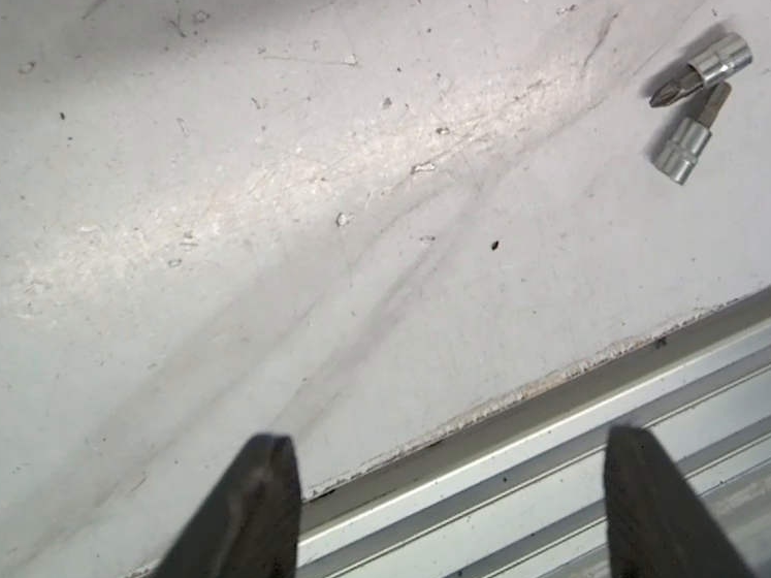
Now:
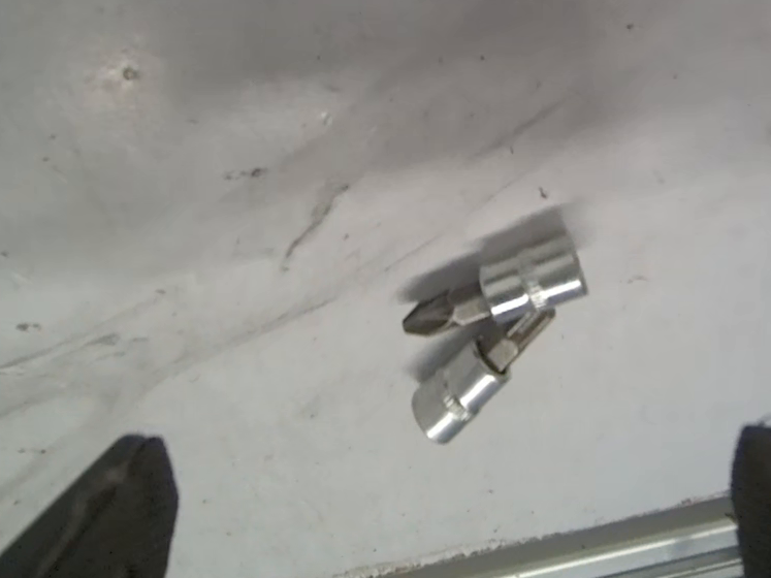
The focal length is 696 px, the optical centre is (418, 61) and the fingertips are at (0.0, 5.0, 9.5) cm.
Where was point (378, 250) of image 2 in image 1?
[631, 58]
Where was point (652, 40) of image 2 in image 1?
out of view
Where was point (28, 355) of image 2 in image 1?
[438, 154]
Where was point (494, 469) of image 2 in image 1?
[695, 237]
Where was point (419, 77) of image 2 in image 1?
out of view
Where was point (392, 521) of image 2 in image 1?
[635, 293]
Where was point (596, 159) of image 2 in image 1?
out of view
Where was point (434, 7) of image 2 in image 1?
out of view
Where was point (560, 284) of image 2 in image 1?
[740, 55]
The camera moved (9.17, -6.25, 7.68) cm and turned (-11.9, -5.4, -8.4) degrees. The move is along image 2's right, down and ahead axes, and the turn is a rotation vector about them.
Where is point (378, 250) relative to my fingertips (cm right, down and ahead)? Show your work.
Match in image 1: (631, 58)
Lens distortion: small
With the camera's turn undone = (631, 58) rotated by (11.9, 5.4, 8.4) degrees = (719, -53)
Shift in x = 719 − 378 = 341 px
Pixels from centre = 719 − 418 = 301 px
Depth = (focal length × move right − pixels from centre × move ahead) / shift = (696 × 9.17 − 301 × 7.68) / 341 = (6382.32 − 2311.68) / 341 = 4070.64 / 341 = 11.9 cm
Right of the camera ≈ -0.7 cm
Down from the camera ≈ 3.0 cm
Offset = (right, down, depth) − fingertips = (-0.7, 3.0, 11.9) − (0.0, 5.0, 9.5) = (-0.7, -2.0, 2.4) cm
Between the fingers? no
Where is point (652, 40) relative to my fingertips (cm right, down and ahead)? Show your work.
Match in image 1: out of view, so can't triangulate
Estimated depth ≈ 10.6 cm
Right of the camera = (x − centre x) × depth / focal length = (652 − 418) × 10.6 / 696 = 3.6 cm
Down from the camera = (y − centre y) × depth / focal length = (40 − 61) × 10.6 / 696 = -0.3 cm
Offset = (right, down, depth) − fingertips = (3.6, -0.3, 10.6) − (0.0, 5.0, 9.5) = (3.6, -5.3, 1.1) cm
Between the fingers? no
